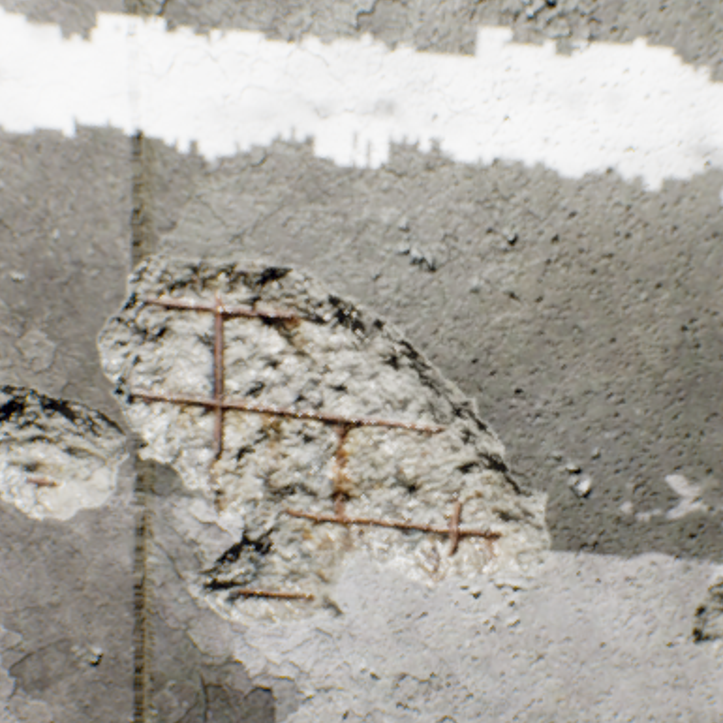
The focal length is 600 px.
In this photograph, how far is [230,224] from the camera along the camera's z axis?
76cm

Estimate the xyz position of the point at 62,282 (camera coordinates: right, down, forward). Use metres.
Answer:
(-0.36, -0.10, 0.82)

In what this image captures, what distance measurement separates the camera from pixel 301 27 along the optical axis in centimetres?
70

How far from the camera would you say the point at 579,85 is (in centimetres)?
65

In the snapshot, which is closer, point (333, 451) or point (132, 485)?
point (333, 451)

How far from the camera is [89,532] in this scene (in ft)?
2.82

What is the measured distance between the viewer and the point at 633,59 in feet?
2.08

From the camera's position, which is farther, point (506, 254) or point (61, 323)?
point (61, 323)

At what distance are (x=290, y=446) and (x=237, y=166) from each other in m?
0.35

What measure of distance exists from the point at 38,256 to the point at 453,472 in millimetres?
579

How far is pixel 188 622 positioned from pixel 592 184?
77 centimetres

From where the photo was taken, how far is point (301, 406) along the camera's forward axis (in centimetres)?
78

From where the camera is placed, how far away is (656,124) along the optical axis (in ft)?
2.11

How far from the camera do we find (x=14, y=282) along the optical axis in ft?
2.72

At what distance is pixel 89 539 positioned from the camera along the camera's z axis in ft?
2.83

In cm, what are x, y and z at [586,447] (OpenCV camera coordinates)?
(28, 11, 71)

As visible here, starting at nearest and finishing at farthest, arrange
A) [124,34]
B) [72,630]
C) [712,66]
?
[712,66] < [124,34] < [72,630]

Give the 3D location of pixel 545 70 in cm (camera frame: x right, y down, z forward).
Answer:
(21, -32, 66)

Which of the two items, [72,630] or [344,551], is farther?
[72,630]

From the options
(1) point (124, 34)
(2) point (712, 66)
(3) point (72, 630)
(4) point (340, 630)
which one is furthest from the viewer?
(3) point (72, 630)

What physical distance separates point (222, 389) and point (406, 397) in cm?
23

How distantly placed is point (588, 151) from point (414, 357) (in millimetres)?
314

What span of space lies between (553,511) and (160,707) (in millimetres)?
611
